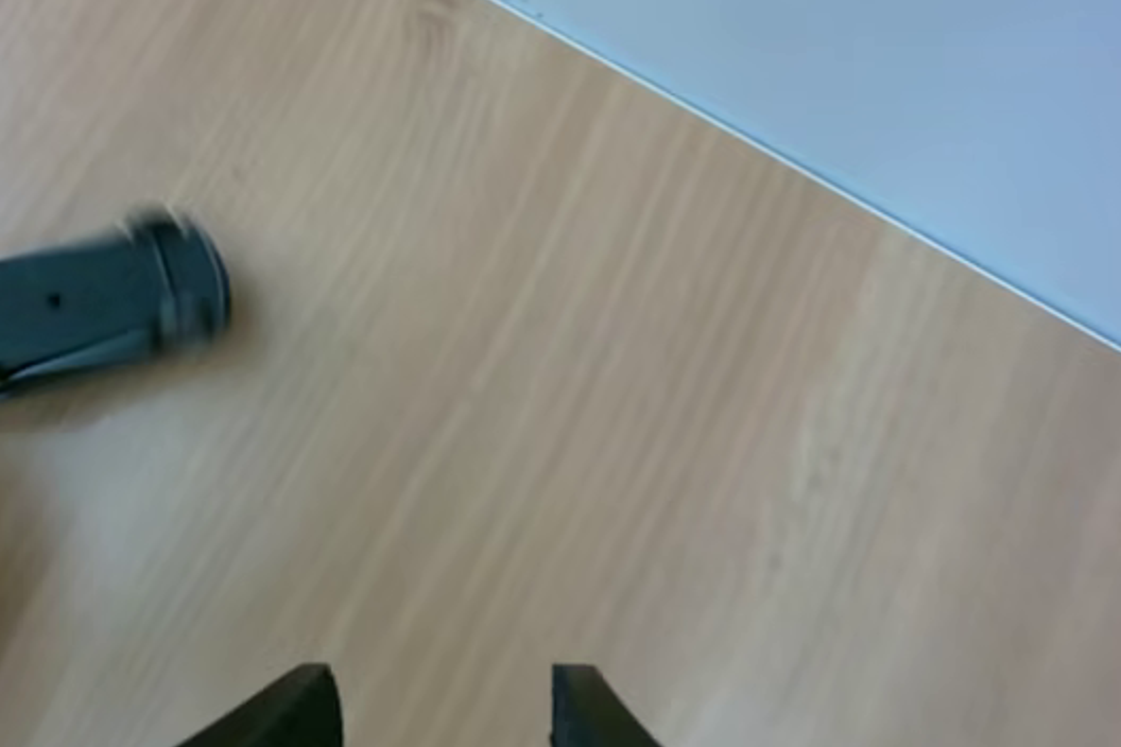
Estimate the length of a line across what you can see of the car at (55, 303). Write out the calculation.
Real span ≈ 2.8 cm
Edge pixels: (44, 248), (71, 377)
Span in pixels = √((71 - 44)² + (377 - 248)²) = 132 px
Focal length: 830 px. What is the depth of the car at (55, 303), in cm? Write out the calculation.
Depth = focal length · real span / span in pixels = 830 · 2.8 / 132 = 17.6 cm
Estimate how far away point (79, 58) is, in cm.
19.9
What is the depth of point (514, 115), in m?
0.210
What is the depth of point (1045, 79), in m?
0.228
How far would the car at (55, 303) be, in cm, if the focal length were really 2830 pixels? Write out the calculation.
Depth = focal length · real span / span in pixels = 2830 · 2.8 / 132 = 60.0 cm
